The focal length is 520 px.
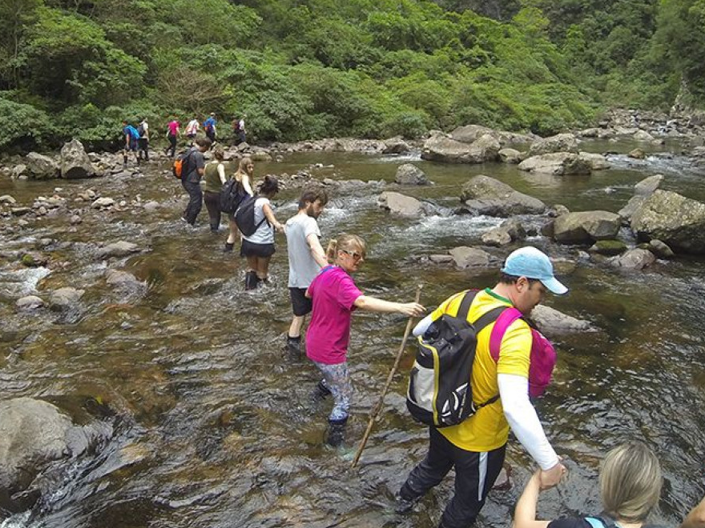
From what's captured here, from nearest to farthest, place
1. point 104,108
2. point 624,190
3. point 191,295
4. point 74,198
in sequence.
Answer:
point 191,295 → point 74,198 → point 624,190 → point 104,108

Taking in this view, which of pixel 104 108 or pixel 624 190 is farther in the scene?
pixel 104 108

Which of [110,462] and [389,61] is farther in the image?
[389,61]

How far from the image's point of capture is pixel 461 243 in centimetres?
1146

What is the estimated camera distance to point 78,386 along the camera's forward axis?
5264mm

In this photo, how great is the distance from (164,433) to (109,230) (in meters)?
7.83

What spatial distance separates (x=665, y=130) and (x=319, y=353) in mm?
42647

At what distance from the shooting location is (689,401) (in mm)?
5539

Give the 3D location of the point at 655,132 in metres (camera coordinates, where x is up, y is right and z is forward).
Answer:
(9.47, 21.76, 37.68)

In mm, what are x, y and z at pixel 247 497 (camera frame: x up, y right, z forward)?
(-1746, -789, 3931)

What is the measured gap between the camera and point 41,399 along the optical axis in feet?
15.0

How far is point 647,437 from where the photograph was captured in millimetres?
4948

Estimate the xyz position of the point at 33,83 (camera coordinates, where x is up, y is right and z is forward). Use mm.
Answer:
(7057, -12468, 20271)

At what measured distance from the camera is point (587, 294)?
8555mm

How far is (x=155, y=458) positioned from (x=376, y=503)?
1846 mm

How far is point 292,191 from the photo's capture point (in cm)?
1580

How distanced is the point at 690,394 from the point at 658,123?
44.7m

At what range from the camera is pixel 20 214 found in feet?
40.4

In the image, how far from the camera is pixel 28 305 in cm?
722

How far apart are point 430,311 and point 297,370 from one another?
2.69 metres

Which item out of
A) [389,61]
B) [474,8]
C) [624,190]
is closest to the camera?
[624,190]

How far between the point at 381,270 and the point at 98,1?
72.2 feet

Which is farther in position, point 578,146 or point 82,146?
point 578,146
